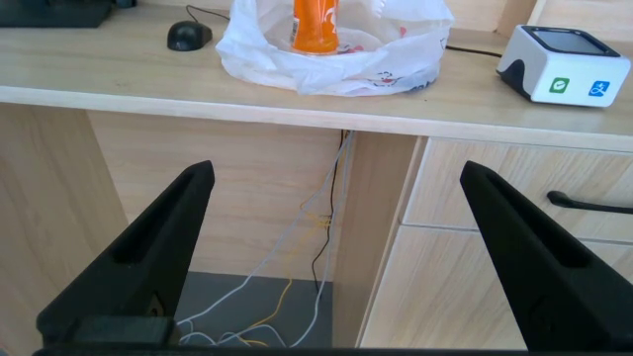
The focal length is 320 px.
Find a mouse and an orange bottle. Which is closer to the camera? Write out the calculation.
Mouse: at (190, 35), depth ≈ 46.7 cm
Orange bottle: at (315, 36), depth ≈ 42.2 cm
Comparison: 42.2 < 46.7
Closer to the camera: orange bottle
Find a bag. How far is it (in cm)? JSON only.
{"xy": [392, 30], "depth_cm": 48.8}
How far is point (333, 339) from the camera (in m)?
1.02
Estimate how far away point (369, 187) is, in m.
0.61
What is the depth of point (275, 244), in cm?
112.5
